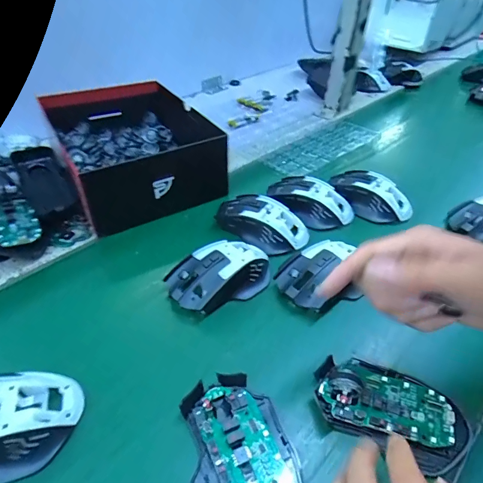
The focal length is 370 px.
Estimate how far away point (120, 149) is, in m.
0.49
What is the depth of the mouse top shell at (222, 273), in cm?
38.3
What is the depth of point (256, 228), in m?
0.43
